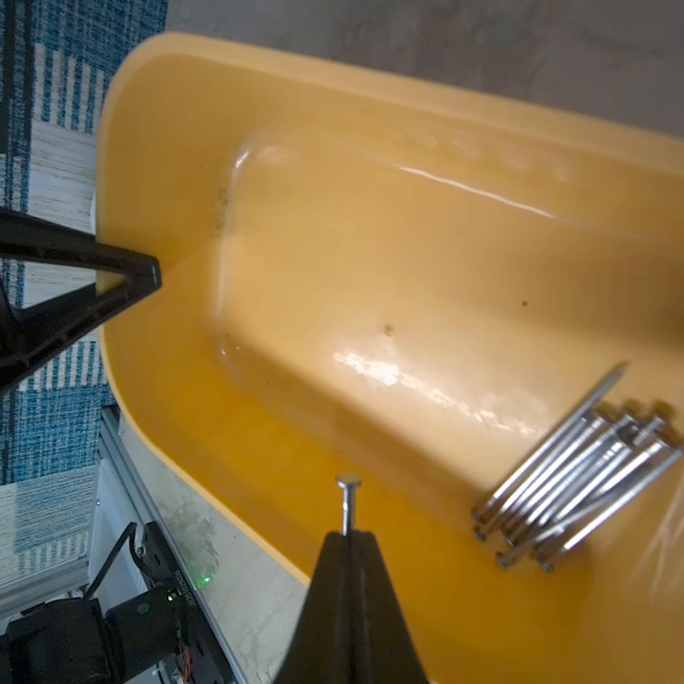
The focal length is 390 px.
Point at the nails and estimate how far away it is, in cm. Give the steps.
Pixel: (578, 473)
Edge pixels: (497, 561), (657, 401)
Size in the image = √((657 − 497)² + (561 − 401)²) = 226 px
Actual size ≈ 9.2 cm
Depth = focal length × actual size ÷ size in the image = 390 × 9.2 ÷ 226 = 15.9 cm
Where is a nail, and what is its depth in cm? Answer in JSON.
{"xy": [347, 500], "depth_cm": 9.4}
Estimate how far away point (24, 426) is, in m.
0.532
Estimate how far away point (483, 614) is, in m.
0.156
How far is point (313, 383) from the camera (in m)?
0.219
